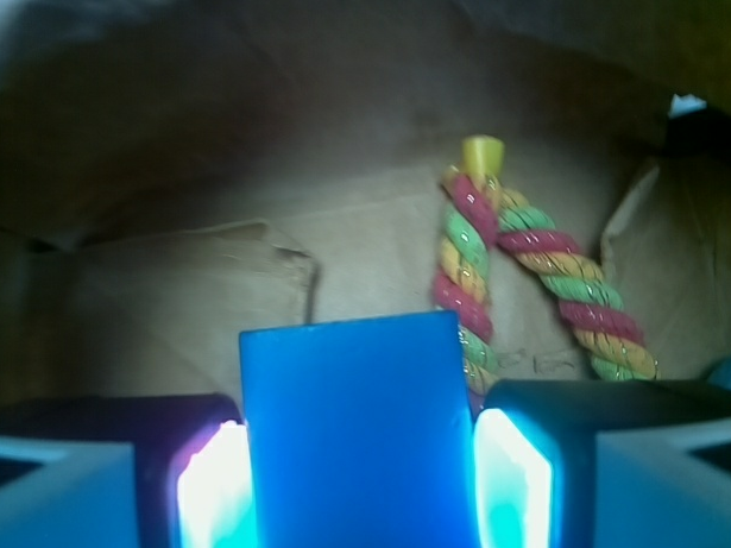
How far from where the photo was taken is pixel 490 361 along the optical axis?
13.0cm

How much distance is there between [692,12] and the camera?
0.082 metres

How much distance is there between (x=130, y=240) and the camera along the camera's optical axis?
5.39 inches

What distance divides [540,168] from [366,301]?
3.22 inches

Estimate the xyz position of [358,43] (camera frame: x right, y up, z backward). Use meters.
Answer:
(-0.002, 0.063, -0.106)

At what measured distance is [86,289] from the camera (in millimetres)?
134

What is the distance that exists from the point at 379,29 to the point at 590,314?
0.344 feet

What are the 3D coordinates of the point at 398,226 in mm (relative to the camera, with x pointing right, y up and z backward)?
(12, 17, -144)

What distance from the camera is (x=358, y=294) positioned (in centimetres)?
13.8

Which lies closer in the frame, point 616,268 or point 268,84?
point 268,84

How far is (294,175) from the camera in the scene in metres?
0.140

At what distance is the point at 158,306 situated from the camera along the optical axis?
0.442 feet

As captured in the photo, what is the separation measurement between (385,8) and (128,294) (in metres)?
0.123

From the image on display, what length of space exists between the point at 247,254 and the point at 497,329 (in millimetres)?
92

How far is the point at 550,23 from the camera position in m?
0.099

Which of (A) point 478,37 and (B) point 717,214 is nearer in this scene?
(A) point 478,37

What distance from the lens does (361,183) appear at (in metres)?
0.145

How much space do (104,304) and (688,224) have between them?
0.219m

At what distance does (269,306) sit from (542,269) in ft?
0.307

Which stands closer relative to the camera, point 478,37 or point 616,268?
point 478,37

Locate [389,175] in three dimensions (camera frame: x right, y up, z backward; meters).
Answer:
(0.009, 0.036, -0.146)
